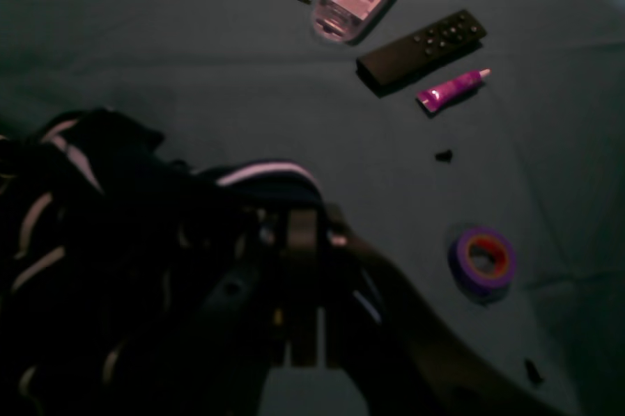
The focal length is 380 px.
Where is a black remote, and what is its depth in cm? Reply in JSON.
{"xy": [421, 46], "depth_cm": 37.4}
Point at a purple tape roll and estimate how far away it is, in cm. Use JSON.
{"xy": [484, 259], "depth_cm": 31.1}
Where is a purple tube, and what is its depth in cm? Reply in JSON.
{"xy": [451, 88], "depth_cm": 36.4}
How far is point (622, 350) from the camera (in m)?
0.311
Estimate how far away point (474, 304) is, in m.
0.299
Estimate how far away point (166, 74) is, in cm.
31.3
